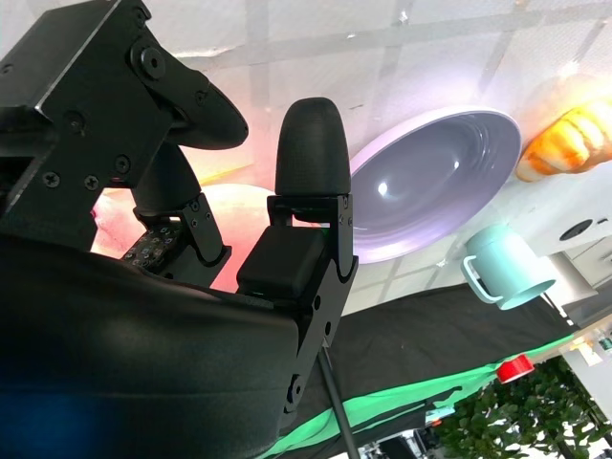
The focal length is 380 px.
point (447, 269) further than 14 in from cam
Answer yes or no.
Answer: Yes
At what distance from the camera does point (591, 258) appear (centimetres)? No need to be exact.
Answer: ~176 cm
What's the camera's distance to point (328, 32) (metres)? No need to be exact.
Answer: ~0.21 m
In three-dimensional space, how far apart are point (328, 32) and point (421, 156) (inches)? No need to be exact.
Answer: ~6 in
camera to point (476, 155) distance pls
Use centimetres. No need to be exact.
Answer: ~34 cm
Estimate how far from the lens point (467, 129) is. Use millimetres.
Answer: ~305 mm
